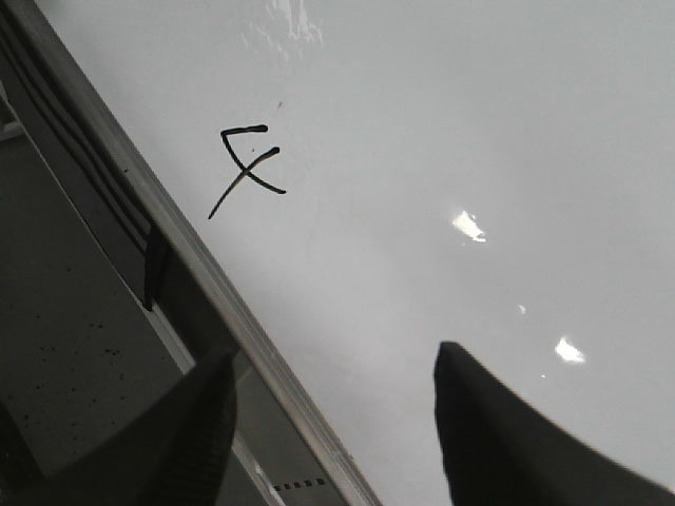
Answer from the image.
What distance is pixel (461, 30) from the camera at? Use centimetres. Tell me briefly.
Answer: Seen from the camera, pixel (461, 30) lies at a depth of 28.2 cm.
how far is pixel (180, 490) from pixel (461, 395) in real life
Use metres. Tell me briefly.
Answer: distance from pixel (461, 395) to pixel (180, 490) is roughly 0.051 m
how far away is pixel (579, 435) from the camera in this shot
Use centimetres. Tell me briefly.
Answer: In camera coordinates, pixel (579, 435) has a depth of 27.8 cm.
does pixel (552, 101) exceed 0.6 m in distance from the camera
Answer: no
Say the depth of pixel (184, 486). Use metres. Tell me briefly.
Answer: The depth of pixel (184, 486) is 0.076 m.
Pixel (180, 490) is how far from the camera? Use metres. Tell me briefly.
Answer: Pixel (180, 490) sits 0.074 m from the camera.
